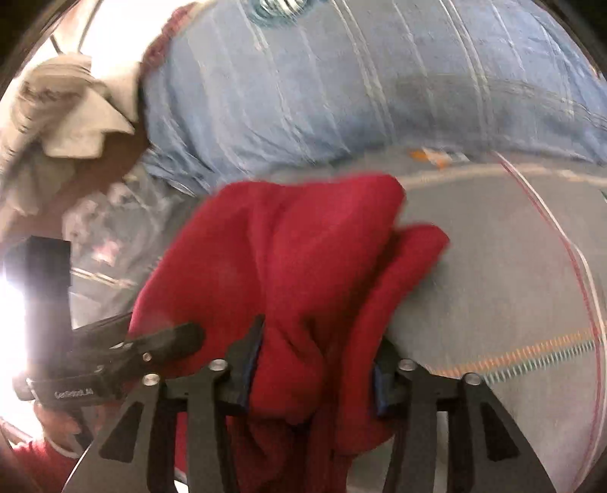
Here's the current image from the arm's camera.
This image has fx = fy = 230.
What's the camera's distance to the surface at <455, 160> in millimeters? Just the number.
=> 234
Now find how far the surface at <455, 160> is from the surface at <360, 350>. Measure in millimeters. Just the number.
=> 274
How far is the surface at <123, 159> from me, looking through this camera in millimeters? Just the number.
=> 481
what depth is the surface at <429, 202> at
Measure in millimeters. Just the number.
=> 201
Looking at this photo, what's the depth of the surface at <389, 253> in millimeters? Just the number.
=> 120
